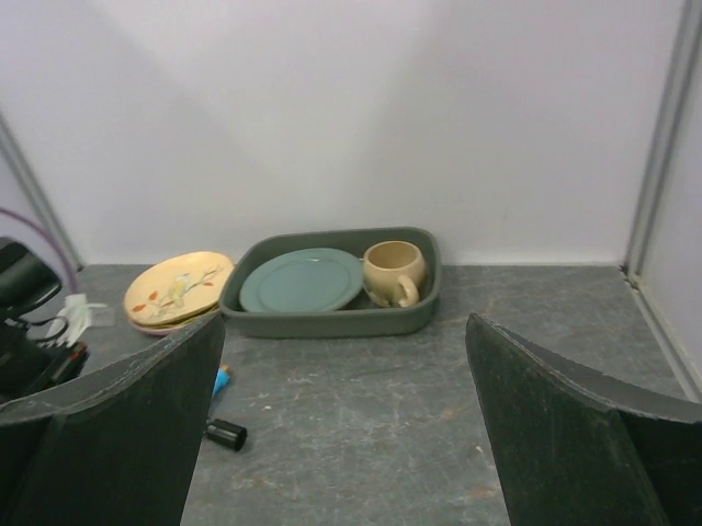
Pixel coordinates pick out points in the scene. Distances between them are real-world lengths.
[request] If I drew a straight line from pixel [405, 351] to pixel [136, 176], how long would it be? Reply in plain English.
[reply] Straight-line distance, pixel [405, 351] to pixel [136, 176]: 65 centimeters.
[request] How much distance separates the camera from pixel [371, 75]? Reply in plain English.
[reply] The camera depth at pixel [371, 75] is 68 centimeters.
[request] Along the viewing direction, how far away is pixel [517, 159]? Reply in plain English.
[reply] From the viewpoint of this photo, pixel [517, 159] is 70 centimeters away.
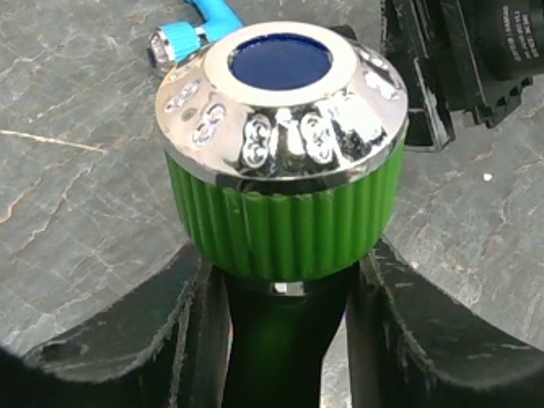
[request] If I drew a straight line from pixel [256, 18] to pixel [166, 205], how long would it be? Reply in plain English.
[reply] Straight-line distance, pixel [256, 18] to pixel [166, 205]: 17 centimeters.
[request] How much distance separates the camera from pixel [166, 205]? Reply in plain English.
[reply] The camera depth at pixel [166, 205] is 41 centimeters.
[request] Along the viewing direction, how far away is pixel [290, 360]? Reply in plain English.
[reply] From the viewpoint of this photo, pixel [290, 360] is 12 centimeters away.
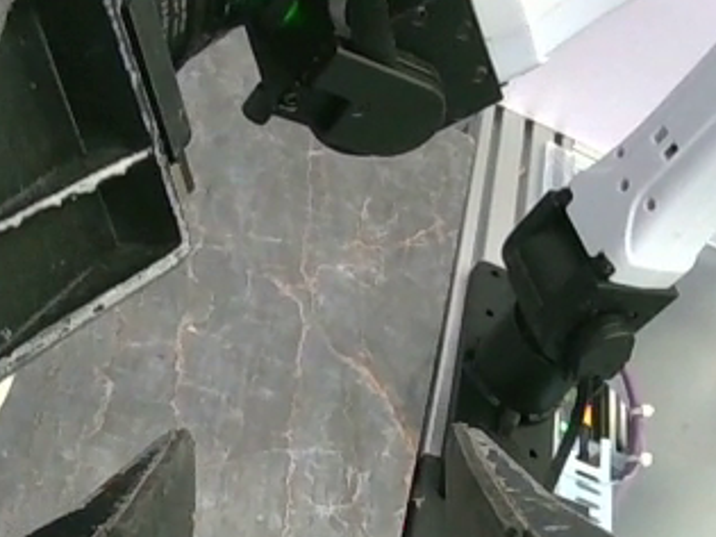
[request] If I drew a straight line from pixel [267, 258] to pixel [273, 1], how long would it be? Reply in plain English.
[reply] Straight-line distance, pixel [267, 258] to pixel [273, 1]: 31 centimeters.
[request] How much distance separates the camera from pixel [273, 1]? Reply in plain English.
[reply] The camera depth at pixel [273, 1] is 28 centimeters.
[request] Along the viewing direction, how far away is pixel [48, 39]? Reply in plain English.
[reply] From the viewpoint of this photo, pixel [48, 39] is 17 centimeters away.
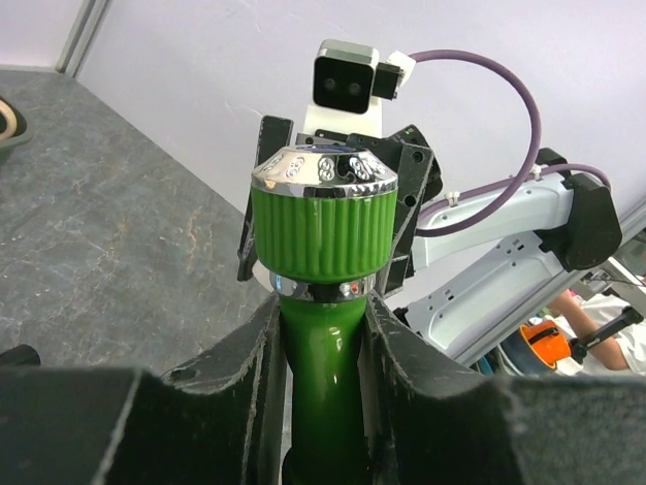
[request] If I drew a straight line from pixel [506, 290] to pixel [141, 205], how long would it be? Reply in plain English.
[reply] Straight-line distance, pixel [506, 290] to pixel [141, 205]: 53 centimeters.
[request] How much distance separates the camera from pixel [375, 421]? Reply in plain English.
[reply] The camera depth at pixel [375, 421] is 9 centimeters.
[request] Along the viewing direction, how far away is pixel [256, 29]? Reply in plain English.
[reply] From the viewpoint of this photo, pixel [256, 29] is 73 centimeters away.
